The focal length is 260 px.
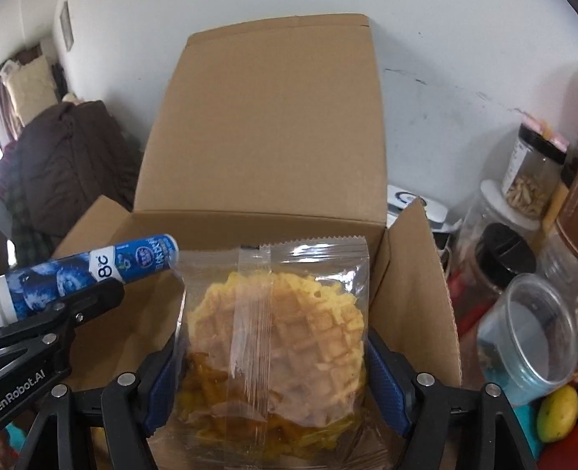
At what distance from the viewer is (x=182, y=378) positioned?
0.085 meters

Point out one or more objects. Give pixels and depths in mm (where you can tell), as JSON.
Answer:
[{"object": "yellow waffle", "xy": [276, 330], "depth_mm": 93}, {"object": "clear empty jar", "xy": [531, 334]}]

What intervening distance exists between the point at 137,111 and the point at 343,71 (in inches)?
32.91

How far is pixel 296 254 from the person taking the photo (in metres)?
0.130

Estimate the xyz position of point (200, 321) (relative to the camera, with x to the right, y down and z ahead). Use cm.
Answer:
(-3.8, 3.6, 10.0)

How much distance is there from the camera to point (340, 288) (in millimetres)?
110

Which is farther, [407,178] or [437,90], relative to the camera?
[407,178]

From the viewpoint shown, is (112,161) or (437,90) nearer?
(437,90)

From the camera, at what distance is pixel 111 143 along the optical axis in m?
0.541

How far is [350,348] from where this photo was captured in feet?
0.298

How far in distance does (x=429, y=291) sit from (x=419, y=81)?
0.792ft

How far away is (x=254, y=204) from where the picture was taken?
0.203 metres

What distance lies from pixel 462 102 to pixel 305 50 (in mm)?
173

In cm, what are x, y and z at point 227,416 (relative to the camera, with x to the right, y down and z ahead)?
(-2.2, 6.6, 7.4)

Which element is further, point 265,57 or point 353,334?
point 265,57

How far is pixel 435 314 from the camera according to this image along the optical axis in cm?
10.0

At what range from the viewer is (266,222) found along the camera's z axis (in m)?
0.205

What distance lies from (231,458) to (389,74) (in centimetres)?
35.1
